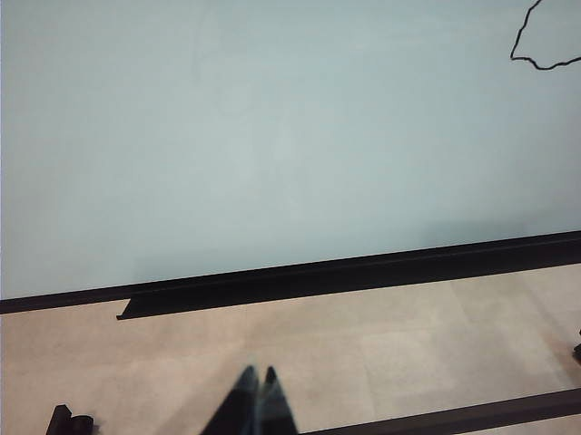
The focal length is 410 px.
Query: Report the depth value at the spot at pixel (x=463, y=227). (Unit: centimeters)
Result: approximately 43.7 centimeters
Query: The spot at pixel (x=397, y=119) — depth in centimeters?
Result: approximately 35.2 centimeters
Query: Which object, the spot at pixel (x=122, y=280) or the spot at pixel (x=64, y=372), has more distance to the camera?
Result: the spot at pixel (x=122, y=280)
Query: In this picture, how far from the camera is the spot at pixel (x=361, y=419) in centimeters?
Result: approximately 31.4 centimeters
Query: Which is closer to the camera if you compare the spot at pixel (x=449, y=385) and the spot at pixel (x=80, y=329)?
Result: the spot at pixel (x=449, y=385)
